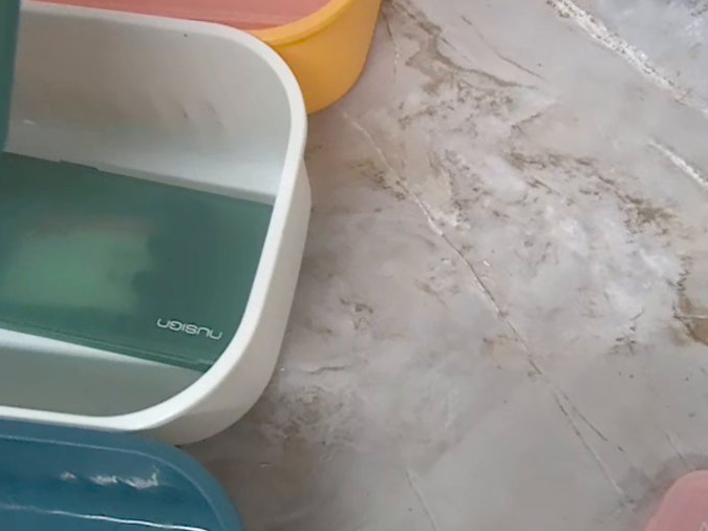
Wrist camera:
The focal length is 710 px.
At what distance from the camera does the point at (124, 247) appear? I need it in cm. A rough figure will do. 33cm.
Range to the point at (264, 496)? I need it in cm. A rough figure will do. 30cm.
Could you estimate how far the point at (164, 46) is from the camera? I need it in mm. 330mm.
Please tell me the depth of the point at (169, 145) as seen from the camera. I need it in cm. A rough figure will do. 37cm.
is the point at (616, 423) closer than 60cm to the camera Yes.
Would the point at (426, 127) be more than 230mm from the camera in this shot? Yes.
